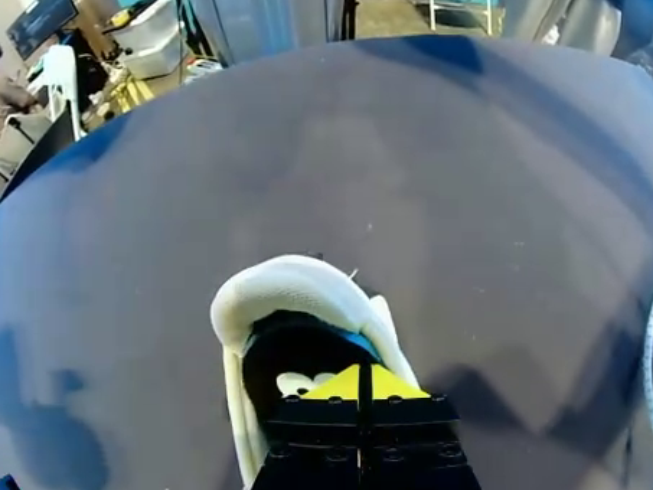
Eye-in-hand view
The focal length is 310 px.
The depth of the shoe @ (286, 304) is 87 mm.
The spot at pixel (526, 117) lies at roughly 245 mm from the camera.
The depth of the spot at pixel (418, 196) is 221 mm.
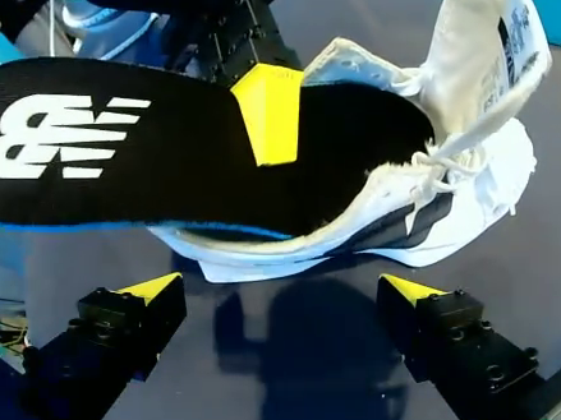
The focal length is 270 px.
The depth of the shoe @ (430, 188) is 104 mm.
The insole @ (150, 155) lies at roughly 77 mm from the camera.
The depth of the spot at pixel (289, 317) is 186 mm.
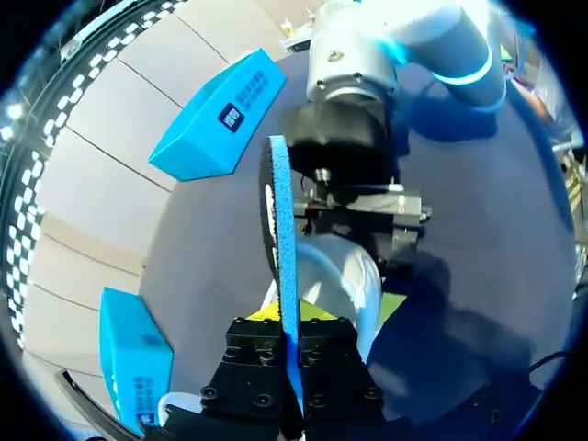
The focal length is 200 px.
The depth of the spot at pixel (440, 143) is 186 mm.
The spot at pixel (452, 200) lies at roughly 161 mm from the camera.
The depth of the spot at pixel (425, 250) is 163 mm.
